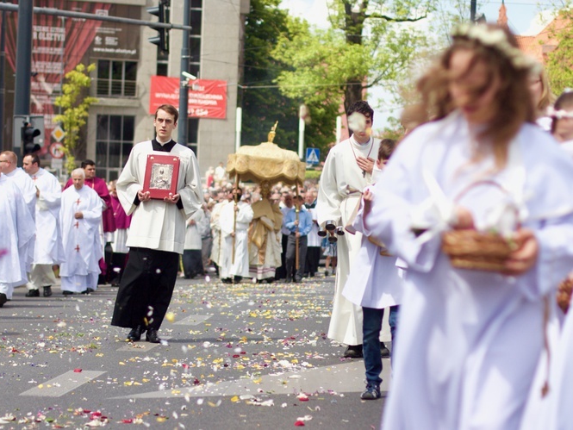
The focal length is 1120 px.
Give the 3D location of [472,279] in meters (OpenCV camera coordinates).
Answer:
(0.61, 0.21, 3.65)

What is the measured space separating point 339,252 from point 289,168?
50.6 feet

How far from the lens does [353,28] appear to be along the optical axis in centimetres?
3890

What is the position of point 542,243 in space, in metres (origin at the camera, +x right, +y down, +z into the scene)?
(0.81, 0.09, 3.55)

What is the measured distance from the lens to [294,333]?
11.9m

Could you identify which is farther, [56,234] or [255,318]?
[56,234]

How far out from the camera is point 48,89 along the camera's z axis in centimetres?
5599

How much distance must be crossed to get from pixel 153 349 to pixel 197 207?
5.33 feet

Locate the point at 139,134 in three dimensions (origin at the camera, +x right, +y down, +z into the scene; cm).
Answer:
(-812, -442, 6144)

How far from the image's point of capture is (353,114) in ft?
29.2

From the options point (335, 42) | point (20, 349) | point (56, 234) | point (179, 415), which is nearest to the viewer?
point (179, 415)

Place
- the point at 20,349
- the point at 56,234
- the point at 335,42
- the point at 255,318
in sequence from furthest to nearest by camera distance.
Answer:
the point at 335,42 > the point at 56,234 > the point at 255,318 > the point at 20,349

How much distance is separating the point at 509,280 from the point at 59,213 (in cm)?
1675

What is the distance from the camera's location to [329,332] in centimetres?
980

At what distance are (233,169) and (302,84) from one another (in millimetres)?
16326

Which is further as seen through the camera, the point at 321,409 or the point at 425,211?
the point at 321,409

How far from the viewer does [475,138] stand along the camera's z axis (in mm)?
3722

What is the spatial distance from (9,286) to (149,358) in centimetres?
692

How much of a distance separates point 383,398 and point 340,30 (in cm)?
3227

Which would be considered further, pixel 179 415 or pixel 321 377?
pixel 321 377

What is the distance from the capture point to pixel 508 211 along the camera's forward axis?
3479 mm

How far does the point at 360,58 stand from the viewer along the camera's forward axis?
1499 inches

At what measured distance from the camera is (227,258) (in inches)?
987
